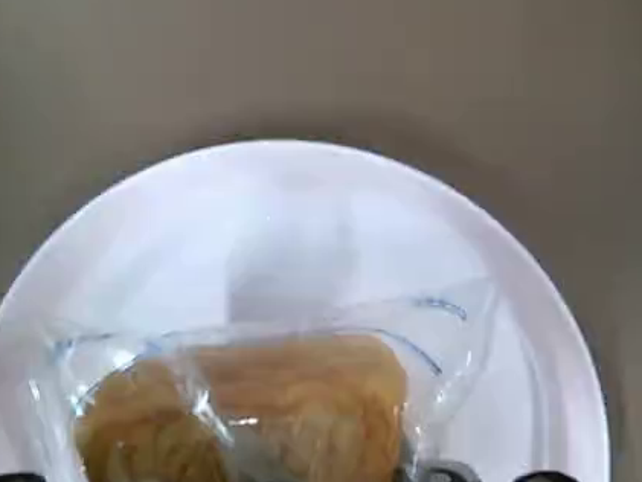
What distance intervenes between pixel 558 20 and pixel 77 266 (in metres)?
0.164

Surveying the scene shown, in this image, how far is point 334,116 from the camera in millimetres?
183

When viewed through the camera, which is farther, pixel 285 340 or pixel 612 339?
pixel 612 339

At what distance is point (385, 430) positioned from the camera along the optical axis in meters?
0.127

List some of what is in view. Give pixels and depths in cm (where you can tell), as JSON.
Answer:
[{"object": "clear-wrapped bread pack", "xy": [276, 426]}, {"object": "round pinkish-white plate", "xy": [528, 357], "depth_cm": 16.9}]

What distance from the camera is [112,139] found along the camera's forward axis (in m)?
0.193

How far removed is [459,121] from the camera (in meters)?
0.177

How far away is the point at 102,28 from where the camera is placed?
0.626 ft

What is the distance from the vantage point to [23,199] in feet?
0.649

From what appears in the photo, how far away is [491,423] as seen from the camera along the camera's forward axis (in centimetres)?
17.6

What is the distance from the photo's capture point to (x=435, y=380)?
17.8 centimetres

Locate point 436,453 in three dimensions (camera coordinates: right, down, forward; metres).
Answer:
(0.024, 0.044, 0.121)

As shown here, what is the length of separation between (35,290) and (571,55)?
176mm

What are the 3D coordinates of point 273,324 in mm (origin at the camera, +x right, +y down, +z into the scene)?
(-14, 25, 185)

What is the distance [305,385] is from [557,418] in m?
0.085

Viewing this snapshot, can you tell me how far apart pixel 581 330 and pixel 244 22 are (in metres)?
0.142

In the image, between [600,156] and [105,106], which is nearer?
[600,156]

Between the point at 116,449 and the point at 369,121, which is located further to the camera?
the point at 369,121
